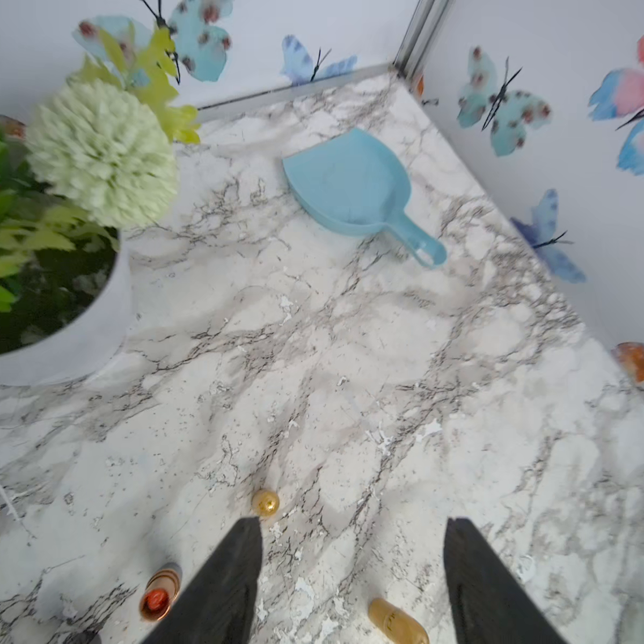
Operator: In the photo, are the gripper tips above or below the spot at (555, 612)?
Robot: In the photo, the gripper tips are above the spot at (555, 612).
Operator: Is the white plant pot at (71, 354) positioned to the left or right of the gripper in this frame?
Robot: Left, no doubt.
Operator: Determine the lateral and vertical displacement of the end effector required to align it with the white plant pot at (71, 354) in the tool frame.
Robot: Shift 17.5 cm to the left and 2.8 cm down.
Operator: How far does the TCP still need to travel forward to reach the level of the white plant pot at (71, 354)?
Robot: Something like 13.4 cm.
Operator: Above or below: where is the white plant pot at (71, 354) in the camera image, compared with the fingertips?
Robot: The white plant pot at (71, 354) appears above the fingertips in the camera image.
